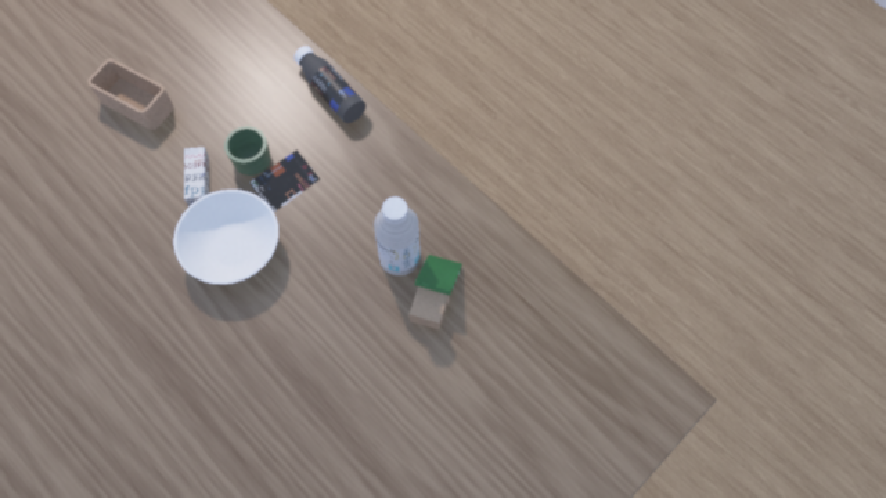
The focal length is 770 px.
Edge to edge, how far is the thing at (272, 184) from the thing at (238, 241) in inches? 1.0
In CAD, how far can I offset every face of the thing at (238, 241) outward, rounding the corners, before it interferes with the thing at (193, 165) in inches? 0.6
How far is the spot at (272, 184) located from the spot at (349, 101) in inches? 6.5
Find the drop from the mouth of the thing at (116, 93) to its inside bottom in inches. 1.7
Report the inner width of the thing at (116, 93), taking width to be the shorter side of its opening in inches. 1.8
